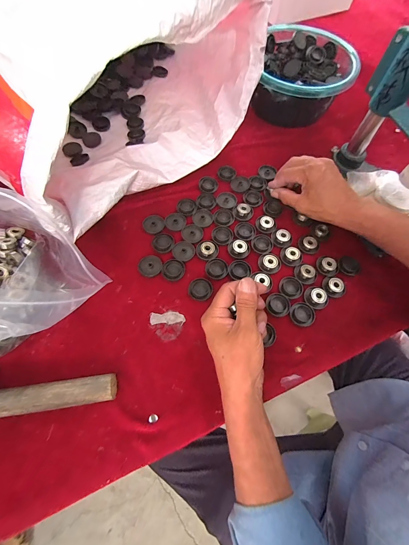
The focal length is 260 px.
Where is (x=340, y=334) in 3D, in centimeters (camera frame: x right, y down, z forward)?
(18.4, 8.4, 35.4)

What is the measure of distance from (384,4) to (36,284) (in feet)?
3.975

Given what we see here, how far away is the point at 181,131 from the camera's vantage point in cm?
46.7

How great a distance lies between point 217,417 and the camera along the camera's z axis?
0.305m

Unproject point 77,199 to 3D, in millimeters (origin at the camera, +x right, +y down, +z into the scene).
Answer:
(-170, -99, 352)

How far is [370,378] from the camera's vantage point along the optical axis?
520mm

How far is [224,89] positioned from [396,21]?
657 millimetres

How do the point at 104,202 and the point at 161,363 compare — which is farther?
the point at 104,202

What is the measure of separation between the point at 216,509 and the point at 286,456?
13.7cm

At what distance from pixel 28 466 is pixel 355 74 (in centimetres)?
74.0

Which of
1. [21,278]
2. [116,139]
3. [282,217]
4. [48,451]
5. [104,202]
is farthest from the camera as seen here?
[116,139]

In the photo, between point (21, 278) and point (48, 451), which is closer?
point (48, 451)

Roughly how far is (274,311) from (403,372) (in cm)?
35.6

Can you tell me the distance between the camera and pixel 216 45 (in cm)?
51.4

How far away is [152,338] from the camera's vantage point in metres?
0.341

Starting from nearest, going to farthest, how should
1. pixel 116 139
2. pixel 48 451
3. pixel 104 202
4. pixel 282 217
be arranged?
pixel 48 451
pixel 104 202
pixel 282 217
pixel 116 139

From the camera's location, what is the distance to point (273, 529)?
0.237m

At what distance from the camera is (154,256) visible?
1.274 ft

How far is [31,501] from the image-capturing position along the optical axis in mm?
255

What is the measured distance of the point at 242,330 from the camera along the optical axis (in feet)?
0.897

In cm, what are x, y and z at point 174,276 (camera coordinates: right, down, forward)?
(-4.3, 0.6, 37.5)

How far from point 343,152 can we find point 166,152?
299mm

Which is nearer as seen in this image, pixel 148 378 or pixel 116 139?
pixel 148 378
